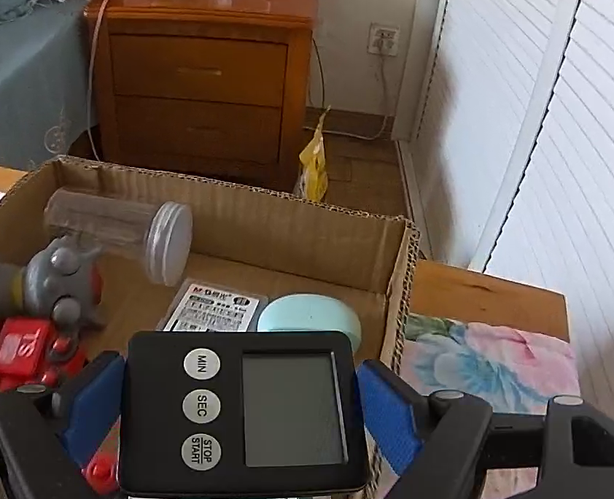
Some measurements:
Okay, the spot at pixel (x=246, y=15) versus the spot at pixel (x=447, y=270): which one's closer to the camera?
The spot at pixel (x=447, y=270)
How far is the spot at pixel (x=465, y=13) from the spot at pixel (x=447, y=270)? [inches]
About 35.1 inches
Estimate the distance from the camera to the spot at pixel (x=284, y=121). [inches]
About 45.2 inches
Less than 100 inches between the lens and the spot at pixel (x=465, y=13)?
Yes
